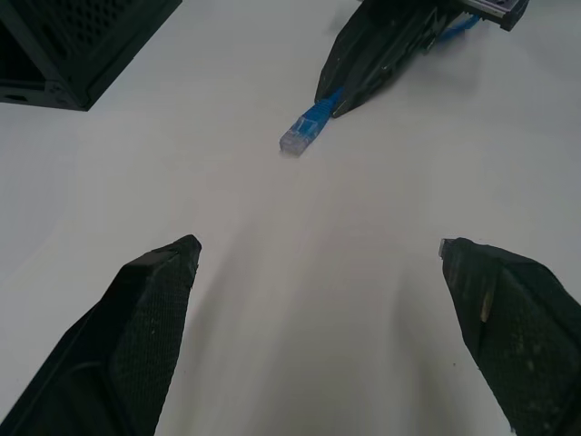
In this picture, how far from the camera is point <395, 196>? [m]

0.167 metres.

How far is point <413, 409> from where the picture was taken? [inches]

Roughly 4.6 inches.

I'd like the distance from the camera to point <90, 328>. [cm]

6.1 centimetres.

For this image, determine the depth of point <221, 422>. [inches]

Its depth is about 4.8 inches.

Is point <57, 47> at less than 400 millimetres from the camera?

Yep

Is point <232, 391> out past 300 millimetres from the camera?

Nope

